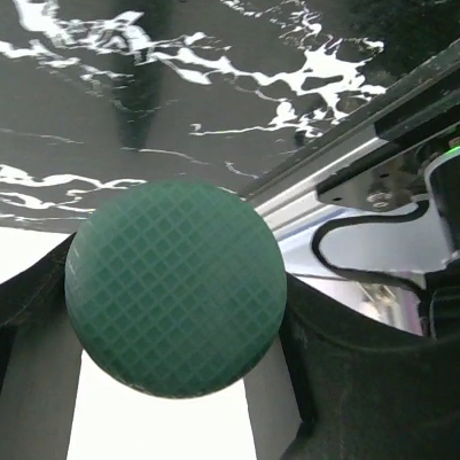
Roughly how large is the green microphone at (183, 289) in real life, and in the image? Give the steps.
Physical size: about 4.5 cm
Opposite edges: (65, 289), (286, 289)
Size in the image = 286 - 65 = 221 px
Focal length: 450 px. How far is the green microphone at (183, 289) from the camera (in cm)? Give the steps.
Depth = focal length * physical size / size in the image = 450 * 4.5 / 221 = 9.2 cm
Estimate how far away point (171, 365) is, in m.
0.09
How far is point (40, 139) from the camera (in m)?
0.24
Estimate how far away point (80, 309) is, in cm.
9.0
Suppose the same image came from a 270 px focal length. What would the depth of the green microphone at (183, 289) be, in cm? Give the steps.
Depth = focal length * physical size / size in the image = 270 * 4.5 / 221 = 5.5 cm
